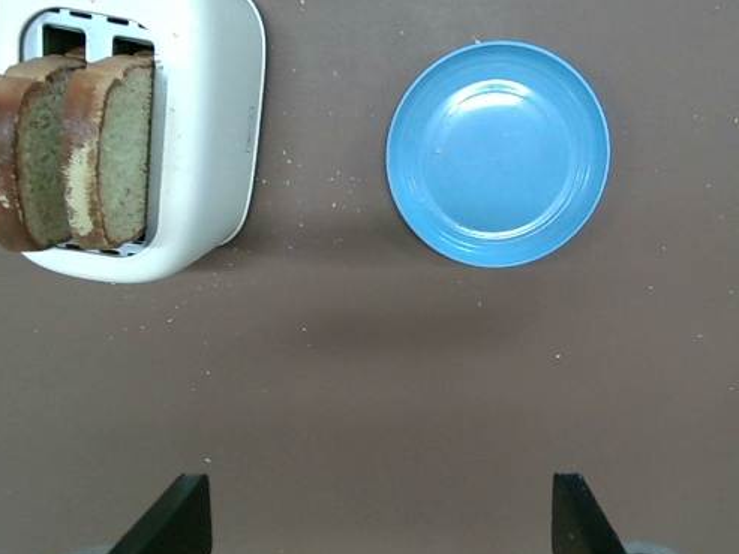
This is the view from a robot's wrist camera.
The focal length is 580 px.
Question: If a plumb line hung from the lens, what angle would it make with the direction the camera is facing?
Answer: 16 degrees

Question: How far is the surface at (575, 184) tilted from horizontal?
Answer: 26 degrees

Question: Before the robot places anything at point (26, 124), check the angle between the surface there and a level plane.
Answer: 85 degrees

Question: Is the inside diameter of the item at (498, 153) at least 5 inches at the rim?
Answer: Yep

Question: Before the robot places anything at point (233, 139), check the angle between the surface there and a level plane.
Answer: 90 degrees

